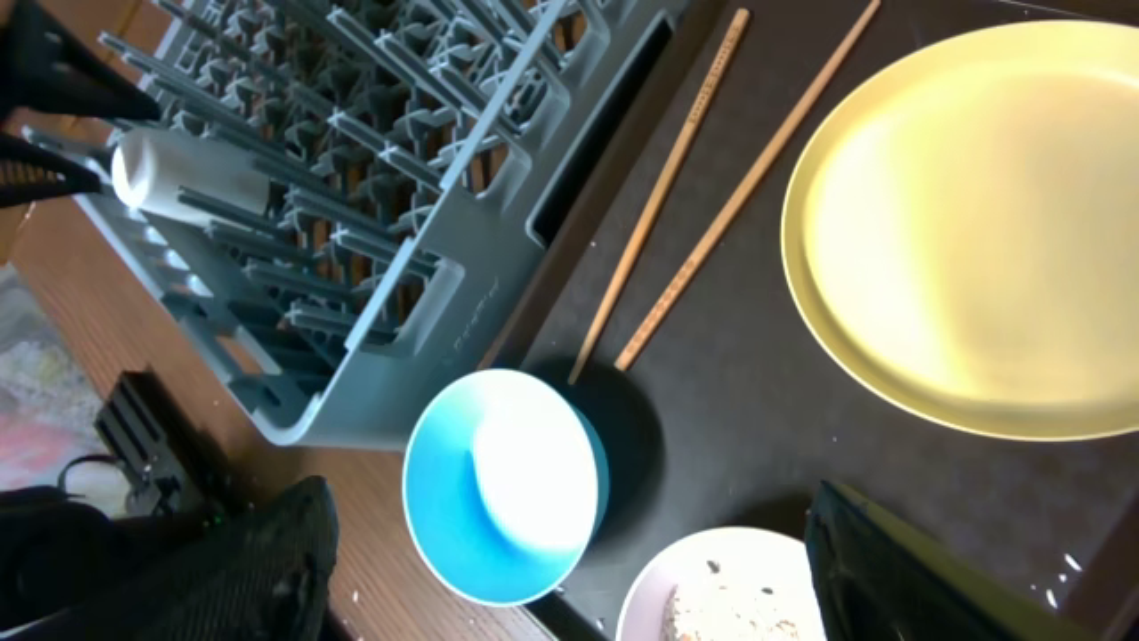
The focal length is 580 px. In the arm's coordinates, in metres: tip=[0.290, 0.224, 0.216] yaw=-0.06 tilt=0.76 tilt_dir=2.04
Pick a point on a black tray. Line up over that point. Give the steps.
Black tray: pixel (737, 419)
Spot straight below the gripper: (756, 473)
Error right in the picture ~ -0.009 m
Error up in the picture ~ 0.028 m
Picture right, in the arm's axes = (cos(yaw), sin(yaw)) = (cos(-0.06), sin(-0.06)) = (0.998, -0.060)
Picture up, in the arm's axes = (-sin(yaw), cos(yaw)) = (0.060, 0.998)
Move = error right * picture right + error up * picture up = -0.009 * (0.998, -0.060) + 0.028 * (0.060, 0.998) = (-0.007, 0.028) m
New position = tip + move = (0.290, 0.224) + (-0.007, 0.028) = (0.283, 0.252) m
Distance to move = sqrt((-0.007)**2 + 0.028**2) = 0.029 m
Lined up before moving (within 0.02 m)? 0.029 >= 0.02, so no
